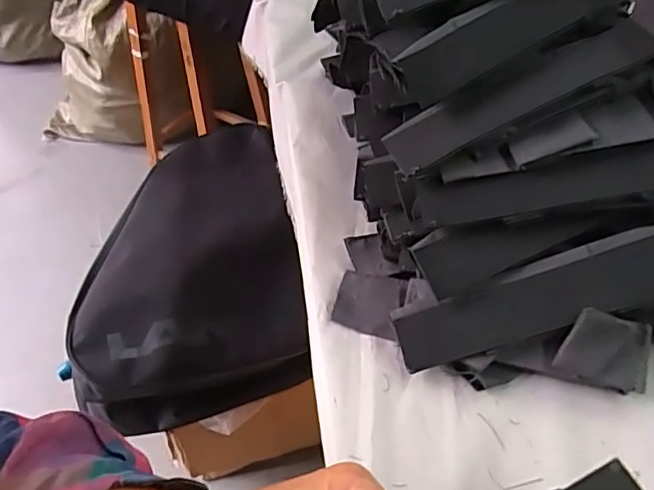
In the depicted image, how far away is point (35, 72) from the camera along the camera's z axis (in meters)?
2.247

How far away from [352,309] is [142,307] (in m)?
0.483

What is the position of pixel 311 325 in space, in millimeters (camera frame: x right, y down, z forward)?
(-12, 60, 423)

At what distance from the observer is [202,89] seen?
61.46 inches

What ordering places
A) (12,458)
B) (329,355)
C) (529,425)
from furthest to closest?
(329,355), (529,425), (12,458)

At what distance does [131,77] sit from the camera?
4.983 ft

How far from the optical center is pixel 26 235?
4.839 ft

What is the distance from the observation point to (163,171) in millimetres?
946

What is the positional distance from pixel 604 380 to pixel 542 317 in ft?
0.171

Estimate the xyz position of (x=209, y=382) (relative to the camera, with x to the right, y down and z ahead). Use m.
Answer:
(-0.160, 0.185, 0.762)

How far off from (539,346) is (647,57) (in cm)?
20.3

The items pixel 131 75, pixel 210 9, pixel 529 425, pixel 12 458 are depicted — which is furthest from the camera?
pixel 131 75

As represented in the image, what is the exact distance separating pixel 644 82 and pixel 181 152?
0.739 meters

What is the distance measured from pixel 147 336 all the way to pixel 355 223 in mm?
430

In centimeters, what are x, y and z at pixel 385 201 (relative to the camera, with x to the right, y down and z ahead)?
(4.5, -3.4, 45.2)

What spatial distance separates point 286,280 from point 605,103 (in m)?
0.556

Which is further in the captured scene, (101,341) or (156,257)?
(156,257)

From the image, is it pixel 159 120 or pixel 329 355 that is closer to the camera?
pixel 329 355

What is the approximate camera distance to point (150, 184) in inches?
36.74

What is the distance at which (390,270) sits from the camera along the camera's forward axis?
43.4 centimetres

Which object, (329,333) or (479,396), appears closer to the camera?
(479,396)

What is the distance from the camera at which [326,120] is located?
0.577 metres

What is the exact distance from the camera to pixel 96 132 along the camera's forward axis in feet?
5.768
